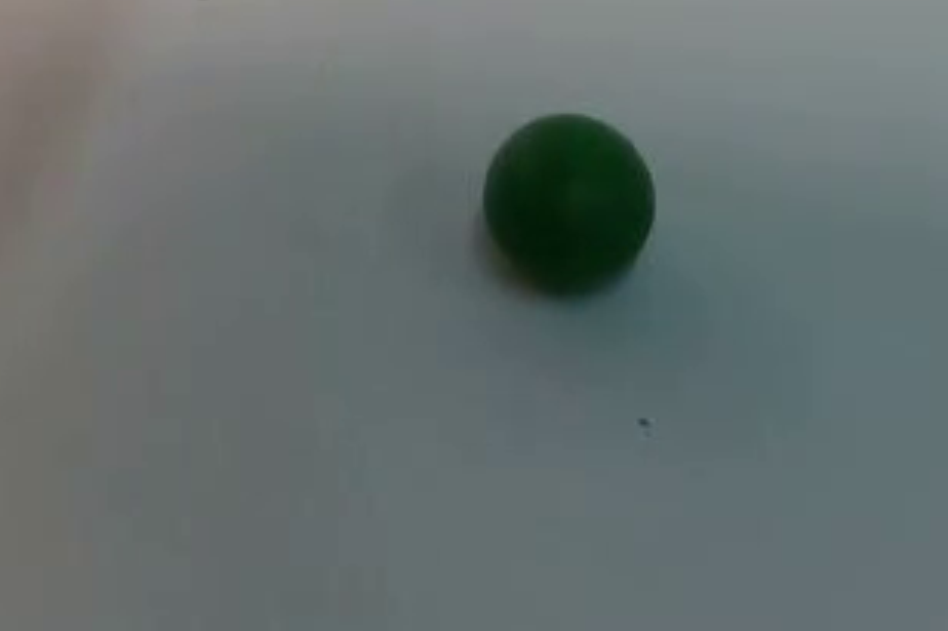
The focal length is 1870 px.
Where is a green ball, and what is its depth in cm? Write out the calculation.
Pixel: (567, 189)
Edges: (507, 141), (629, 263)
Apparent size = √((629 - 507)² + (263 - 141)²) = 173 px
Actual size ≈ 4.5 cm
Distance = focal length · actual size / apparent size = 1870 · 4.5 / 173 = 48.6 cm
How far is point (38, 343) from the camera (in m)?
0.48
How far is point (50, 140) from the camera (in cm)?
52.1
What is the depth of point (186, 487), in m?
0.45
